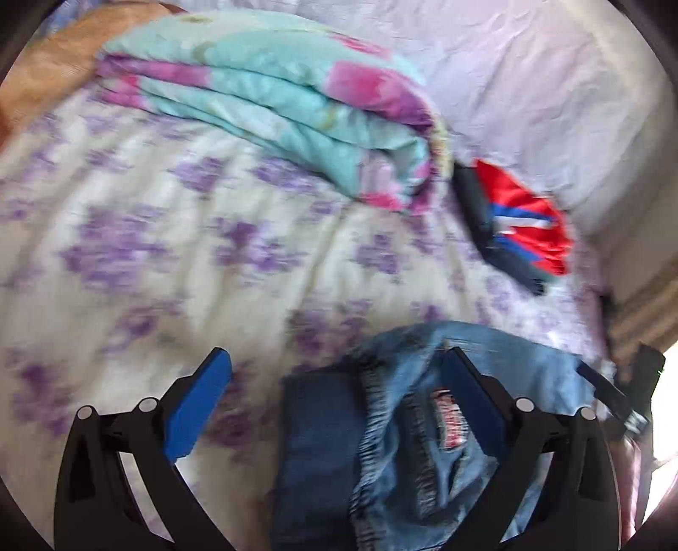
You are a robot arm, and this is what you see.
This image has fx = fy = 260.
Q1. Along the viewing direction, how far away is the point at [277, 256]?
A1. 164 millimeters

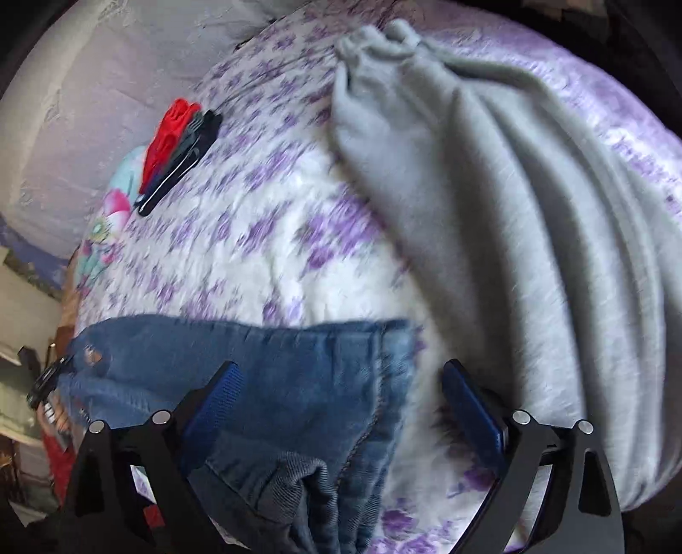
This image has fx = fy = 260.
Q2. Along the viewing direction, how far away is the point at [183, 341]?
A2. 189 millimeters

